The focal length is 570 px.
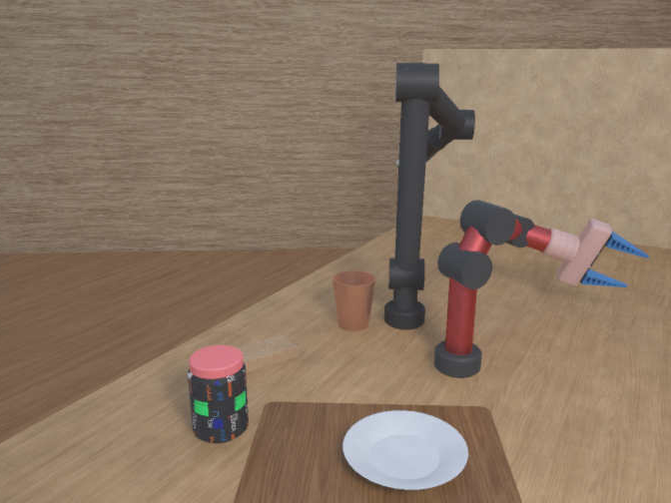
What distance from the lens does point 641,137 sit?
1.547 metres

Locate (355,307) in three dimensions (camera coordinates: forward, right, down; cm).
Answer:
(106.0, 3.8, 10.5)

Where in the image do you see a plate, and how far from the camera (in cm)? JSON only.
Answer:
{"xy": [405, 449], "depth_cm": 73.4}

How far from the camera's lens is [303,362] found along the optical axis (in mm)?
967

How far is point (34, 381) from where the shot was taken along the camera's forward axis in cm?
223.7

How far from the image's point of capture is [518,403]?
84.3 centimetres

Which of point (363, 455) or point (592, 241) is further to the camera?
point (592, 241)

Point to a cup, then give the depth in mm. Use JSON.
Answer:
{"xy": [353, 298], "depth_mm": 1052}

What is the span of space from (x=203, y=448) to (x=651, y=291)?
1.045 m

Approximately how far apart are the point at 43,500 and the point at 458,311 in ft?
1.986

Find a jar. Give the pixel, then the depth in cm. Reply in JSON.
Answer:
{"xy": [218, 393], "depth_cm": 73.2}

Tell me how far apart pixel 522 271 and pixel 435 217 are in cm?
56.4

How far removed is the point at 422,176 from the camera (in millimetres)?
972

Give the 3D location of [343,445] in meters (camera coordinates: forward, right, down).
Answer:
(0.721, 0.011, 0.245)

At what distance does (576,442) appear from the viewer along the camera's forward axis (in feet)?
2.471

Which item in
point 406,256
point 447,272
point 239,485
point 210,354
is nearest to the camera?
point 239,485

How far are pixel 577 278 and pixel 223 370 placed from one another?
28.98 inches

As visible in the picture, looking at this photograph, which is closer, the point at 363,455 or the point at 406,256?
the point at 363,455

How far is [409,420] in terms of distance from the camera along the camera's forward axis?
779 millimetres

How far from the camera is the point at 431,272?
4.564ft
